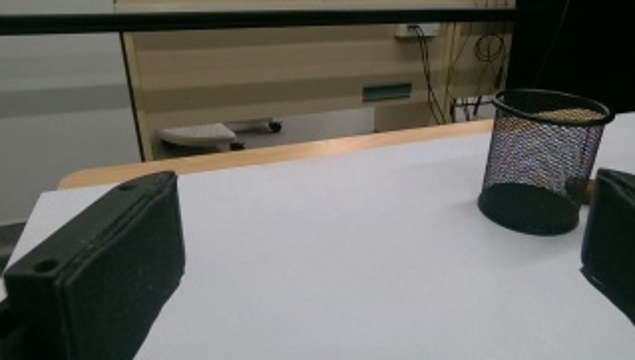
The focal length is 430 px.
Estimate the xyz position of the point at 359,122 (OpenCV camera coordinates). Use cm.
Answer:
(24.0, -33.0, 244.7)

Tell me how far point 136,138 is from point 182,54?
0.304 meters

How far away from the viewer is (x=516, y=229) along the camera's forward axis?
34.3 cm

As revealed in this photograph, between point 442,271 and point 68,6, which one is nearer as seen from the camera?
point 442,271

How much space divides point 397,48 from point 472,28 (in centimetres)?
33.2

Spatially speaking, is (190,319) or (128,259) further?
(190,319)

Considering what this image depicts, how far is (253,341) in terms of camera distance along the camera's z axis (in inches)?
9.66

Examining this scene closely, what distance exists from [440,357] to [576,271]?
13.5 centimetres

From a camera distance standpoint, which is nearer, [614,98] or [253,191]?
[253,191]

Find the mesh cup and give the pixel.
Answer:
(542, 162)

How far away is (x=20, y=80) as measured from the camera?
4.007ft

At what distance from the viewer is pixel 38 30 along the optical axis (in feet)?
3.153

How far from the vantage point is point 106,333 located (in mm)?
66

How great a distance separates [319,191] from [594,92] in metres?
1.497

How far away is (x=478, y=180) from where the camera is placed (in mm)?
430

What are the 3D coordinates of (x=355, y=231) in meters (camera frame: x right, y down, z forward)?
(0.031, 0.041, 0.346)

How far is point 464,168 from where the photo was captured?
18.00 inches

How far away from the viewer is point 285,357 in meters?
0.235
